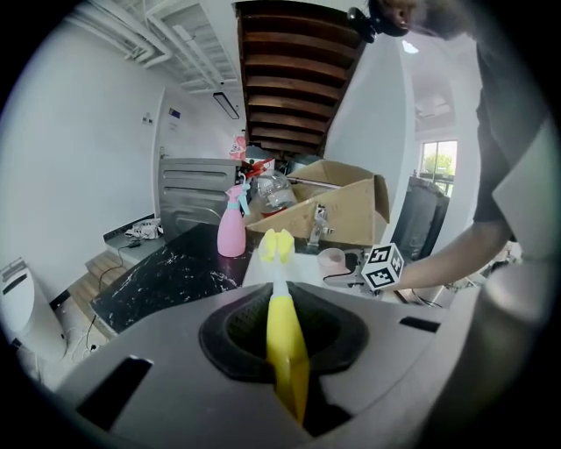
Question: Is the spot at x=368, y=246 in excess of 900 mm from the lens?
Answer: no

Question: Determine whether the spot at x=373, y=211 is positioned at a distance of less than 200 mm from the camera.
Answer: no

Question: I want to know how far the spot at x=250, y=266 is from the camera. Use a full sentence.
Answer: The distance between the lens and the spot at x=250, y=266 is 346 mm.

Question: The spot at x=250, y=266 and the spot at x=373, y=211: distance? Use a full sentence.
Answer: The 3D distance between the spot at x=250, y=266 and the spot at x=373, y=211 comes to 526 mm.

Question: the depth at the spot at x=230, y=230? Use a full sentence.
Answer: From where the picture was taken, the spot at x=230, y=230 is about 344 mm away.

